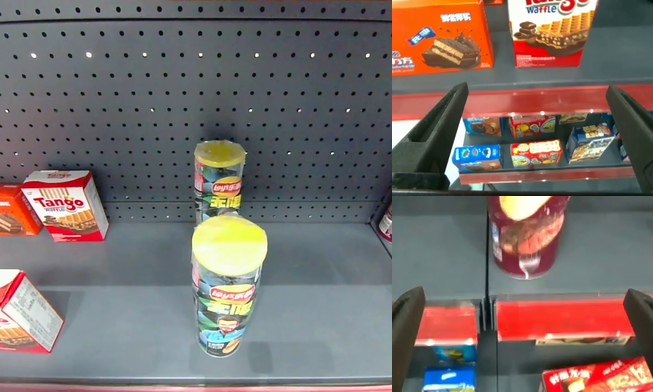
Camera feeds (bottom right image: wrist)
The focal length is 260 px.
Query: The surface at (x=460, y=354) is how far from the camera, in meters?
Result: 0.557 meters
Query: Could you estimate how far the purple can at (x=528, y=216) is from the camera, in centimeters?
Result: 20.5 centimeters
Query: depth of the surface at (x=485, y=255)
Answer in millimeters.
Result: 274 millimeters
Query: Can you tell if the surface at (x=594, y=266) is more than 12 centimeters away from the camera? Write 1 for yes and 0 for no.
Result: 1
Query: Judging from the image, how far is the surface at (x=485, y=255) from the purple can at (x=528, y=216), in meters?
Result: 0.084 meters
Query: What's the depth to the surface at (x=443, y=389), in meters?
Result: 0.439 meters
